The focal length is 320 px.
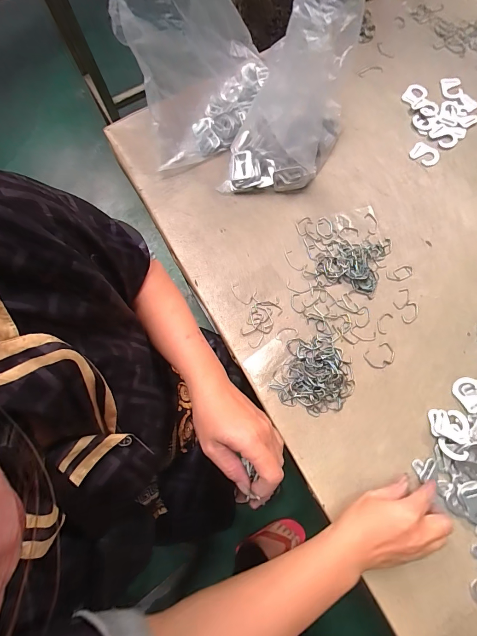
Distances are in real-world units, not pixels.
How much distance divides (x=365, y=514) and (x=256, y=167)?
20.42 inches

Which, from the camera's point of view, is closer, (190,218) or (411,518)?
(411,518)

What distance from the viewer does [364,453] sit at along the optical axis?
0.429 metres

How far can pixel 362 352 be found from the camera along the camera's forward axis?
1.537ft

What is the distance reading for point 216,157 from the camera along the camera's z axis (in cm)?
57.0

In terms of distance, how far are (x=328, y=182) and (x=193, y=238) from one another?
0.819 feet

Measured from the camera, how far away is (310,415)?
17.61 inches

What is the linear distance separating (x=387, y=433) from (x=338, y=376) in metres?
0.097

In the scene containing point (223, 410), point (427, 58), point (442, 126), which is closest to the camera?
point (223, 410)

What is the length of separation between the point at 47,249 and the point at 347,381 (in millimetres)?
393

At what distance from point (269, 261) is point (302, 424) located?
0.249m

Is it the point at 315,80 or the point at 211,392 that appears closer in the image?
the point at 211,392

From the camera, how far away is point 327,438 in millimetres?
437

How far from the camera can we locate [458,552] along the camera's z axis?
398 millimetres

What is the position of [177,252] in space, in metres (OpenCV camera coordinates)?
(-0.098, -0.105, 0.523)

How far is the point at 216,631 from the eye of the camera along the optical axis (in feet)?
0.972

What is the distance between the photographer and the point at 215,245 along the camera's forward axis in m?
0.520

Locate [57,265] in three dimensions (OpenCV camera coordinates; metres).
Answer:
(-0.125, -0.036, 0.225)

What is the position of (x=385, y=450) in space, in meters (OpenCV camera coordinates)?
(0.194, 0.175, 0.430)

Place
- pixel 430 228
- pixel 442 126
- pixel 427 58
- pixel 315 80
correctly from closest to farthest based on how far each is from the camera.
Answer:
pixel 315 80 → pixel 430 228 → pixel 442 126 → pixel 427 58

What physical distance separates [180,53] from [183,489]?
715 millimetres

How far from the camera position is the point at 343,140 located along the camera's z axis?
0.572m

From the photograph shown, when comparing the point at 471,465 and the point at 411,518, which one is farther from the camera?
the point at 471,465
